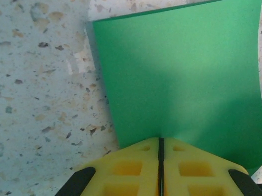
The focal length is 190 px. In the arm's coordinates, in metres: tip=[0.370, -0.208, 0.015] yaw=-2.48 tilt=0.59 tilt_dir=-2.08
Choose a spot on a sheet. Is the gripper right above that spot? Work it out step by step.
Sheet: pixel (184, 71)
Going straight down, the gripper lands at: (156, 141)
Offset right in the image ≈ 0.013 m
Offset up in the image ≈ 0.036 m
Image right, in the arm's axes = (cos(yaw), sin(yaw)) = (cos(-2.48), sin(-2.48)) = (-0.789, -0.614)
Image up, in the arm's axes = (-sin(yaw), cos(yaw)) = (0.614, -0.789)
Move = offset right · image right + offset up · image up = 0.013 · (-0.789, -0.614) + 0.036 · (0.614, -0.789) = (0.012, -0.036) m
New position = tip + move = (0.370, -0.208) + (0.012, -0.036) = (0.382, -0.244) m
Distance to move = √(0.012² + (-0.036)²) = 0.038 m
Lined up (within 0.02 m)? 0.038 ≥ 0.02, so no
